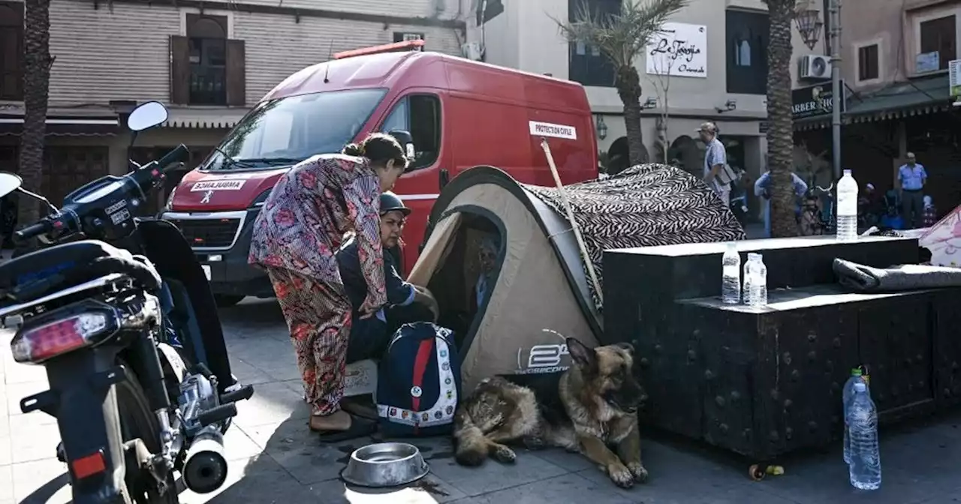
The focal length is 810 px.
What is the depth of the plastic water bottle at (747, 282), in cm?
388.8
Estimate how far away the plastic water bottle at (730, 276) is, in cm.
396.7
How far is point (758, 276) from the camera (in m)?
3.846
